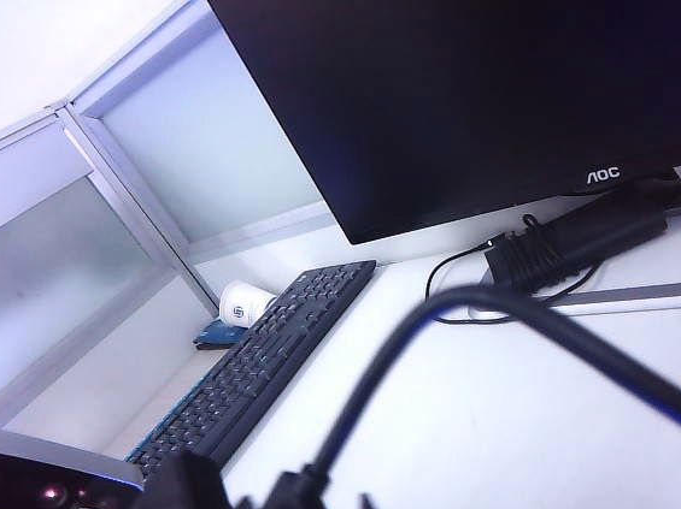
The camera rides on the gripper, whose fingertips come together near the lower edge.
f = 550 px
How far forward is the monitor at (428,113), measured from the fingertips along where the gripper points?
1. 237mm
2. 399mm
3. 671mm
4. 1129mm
2
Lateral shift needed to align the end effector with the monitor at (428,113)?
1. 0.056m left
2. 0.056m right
2
